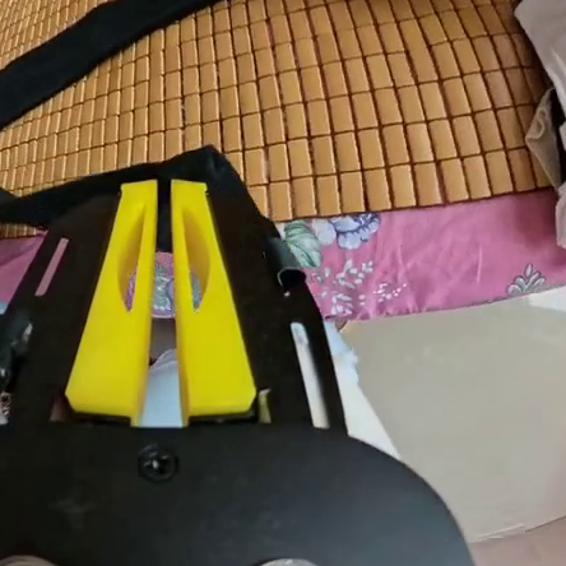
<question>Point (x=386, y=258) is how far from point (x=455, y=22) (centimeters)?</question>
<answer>~25.1 cm</answer>
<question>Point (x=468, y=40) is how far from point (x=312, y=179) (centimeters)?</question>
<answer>~22.0 cm</answer>
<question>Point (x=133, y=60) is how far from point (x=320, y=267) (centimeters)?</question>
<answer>~35.4 cm</answer>
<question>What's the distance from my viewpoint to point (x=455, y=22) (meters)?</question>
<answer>Approximately 0.296 m.</answer>
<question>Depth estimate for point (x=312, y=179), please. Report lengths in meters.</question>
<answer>0.337 m from the camera.</answer>
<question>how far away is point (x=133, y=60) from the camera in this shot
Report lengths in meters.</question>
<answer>Its depth is about 0.373 m.</answer>
